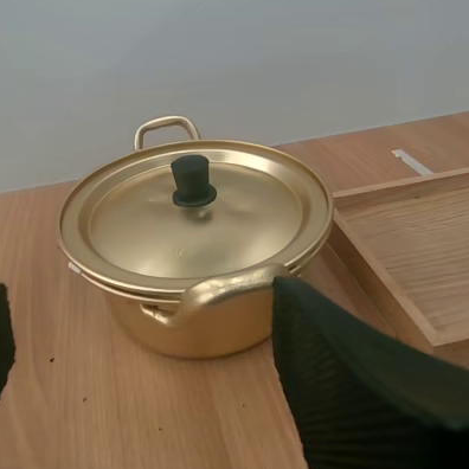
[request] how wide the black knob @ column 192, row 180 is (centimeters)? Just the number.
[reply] 2
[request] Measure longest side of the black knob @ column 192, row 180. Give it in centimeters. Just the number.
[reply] 3
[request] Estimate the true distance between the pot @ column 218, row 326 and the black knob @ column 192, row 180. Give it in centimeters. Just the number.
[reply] 9
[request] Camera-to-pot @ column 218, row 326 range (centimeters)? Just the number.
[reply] 25
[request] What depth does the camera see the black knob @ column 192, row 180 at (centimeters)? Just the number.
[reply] 28
